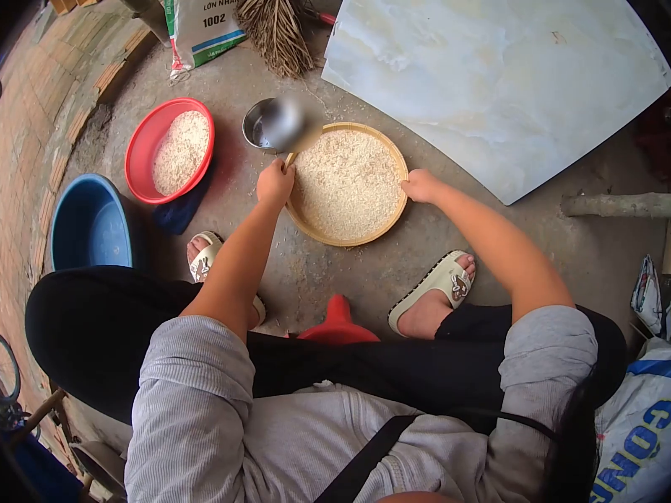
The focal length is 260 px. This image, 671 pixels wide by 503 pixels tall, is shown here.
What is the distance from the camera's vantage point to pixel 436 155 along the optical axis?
56.5 cm

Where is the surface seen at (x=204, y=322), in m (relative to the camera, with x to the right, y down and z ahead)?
(-0.125, 0.067, 0.216)

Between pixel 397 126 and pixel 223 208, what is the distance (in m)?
0.461

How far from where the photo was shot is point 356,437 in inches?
7.52

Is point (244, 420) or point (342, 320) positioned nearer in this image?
point (244, 420)

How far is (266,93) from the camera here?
54.3cm

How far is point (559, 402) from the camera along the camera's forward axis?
0.379 feet

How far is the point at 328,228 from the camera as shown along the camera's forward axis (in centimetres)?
55.3

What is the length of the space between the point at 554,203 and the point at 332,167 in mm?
683

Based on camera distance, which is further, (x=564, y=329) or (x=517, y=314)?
(x=517, y=314)

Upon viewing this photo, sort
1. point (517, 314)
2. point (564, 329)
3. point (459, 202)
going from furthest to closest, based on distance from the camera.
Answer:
point (459, 202), point (517, 314), point (564, 329)

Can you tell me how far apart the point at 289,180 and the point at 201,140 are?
25.1 centimetres

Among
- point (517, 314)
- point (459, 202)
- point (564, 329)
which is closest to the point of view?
point (564, 329)

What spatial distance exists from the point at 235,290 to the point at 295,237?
0.311 m

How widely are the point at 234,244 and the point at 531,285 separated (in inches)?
14.17

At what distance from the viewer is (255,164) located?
1.857 ft

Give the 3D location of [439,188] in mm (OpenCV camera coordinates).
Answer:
(173, -105, 398)

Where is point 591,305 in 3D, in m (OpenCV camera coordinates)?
(1.019, 0.221, 0.631)

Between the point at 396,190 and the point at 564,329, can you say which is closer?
the point at 564,329

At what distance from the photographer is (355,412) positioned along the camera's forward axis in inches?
8.53

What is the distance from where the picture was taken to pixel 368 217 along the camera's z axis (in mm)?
544

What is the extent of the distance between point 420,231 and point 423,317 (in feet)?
0.681

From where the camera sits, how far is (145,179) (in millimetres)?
508
